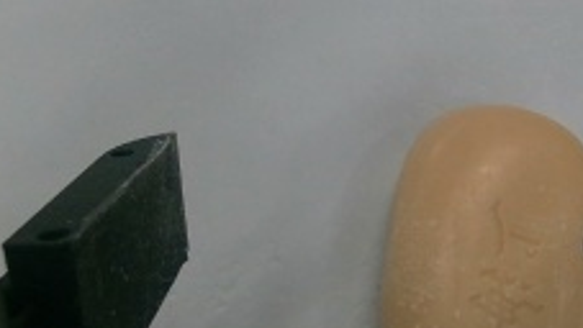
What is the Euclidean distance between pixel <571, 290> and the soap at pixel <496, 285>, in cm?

About 1.9 centimetres.

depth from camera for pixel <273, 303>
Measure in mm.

About 159 millimetres.

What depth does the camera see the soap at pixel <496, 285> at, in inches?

About 5.2 inches.

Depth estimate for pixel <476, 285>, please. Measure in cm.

About 13.2 centimetres.

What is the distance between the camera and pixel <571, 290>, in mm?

About 130 millimetres.

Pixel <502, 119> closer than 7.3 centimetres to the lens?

No.

